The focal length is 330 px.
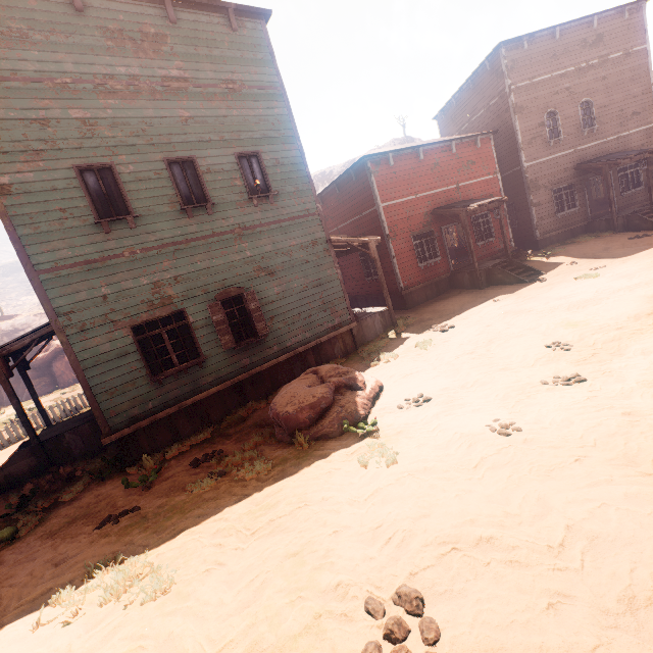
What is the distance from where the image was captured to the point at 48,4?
24.0 ft

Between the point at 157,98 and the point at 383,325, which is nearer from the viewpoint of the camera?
the point at 157,98

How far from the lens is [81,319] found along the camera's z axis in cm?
754

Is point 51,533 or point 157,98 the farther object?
point 157,98

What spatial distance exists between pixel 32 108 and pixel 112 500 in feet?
28.4

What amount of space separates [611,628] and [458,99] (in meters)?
26.7

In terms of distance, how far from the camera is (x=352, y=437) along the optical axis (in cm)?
609

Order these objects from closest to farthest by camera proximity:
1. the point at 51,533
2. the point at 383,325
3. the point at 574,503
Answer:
the point at 574,503, the point at 51,533, the point at 383,325

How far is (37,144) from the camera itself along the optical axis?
7180 mm

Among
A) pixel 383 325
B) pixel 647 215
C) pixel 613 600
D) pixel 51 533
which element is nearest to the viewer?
pixel 613 600

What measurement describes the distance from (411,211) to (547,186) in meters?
9.14

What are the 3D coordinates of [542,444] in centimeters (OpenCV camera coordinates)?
(278, 152, 420)

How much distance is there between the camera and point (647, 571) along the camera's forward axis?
220 centimetres

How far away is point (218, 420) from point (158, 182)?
663 cm

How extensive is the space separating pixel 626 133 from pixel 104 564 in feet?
90.7

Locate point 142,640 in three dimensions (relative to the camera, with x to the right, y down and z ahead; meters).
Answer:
(-1.59, 2.71, 2.82)

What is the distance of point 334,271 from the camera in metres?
11.5

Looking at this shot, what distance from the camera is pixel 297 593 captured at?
112 inches

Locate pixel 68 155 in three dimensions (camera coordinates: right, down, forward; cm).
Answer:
(-590, -391, 748)

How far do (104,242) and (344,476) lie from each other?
301 inches

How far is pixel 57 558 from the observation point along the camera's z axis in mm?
4688

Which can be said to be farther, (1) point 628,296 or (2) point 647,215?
(2) point 647,215

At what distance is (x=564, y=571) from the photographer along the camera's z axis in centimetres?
239
